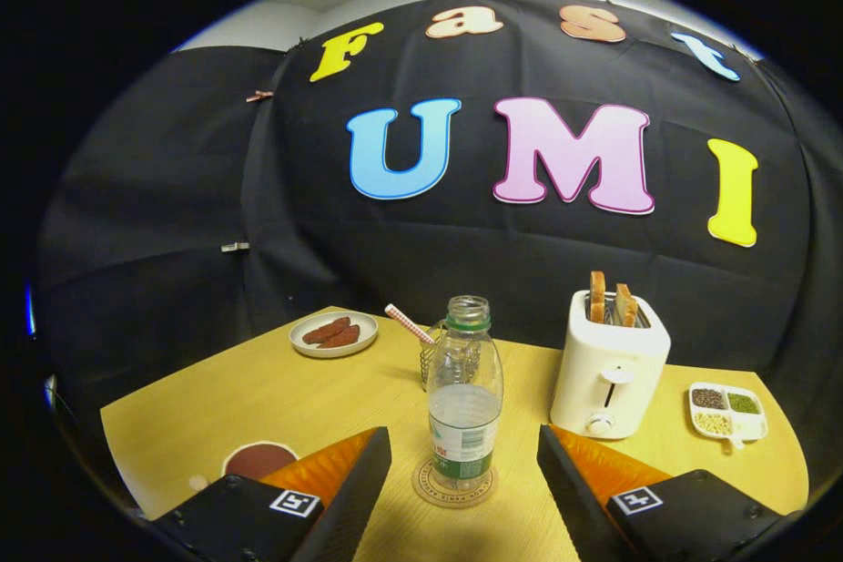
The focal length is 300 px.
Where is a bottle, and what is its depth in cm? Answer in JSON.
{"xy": [464, 377], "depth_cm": 18.9}
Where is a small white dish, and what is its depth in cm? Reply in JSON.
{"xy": [368, 336], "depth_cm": 61.3}
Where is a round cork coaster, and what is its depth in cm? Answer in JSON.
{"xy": [448, 497], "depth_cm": 23.1}
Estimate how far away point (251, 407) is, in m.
0.360
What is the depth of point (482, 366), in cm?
19.1
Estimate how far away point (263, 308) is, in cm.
87.9
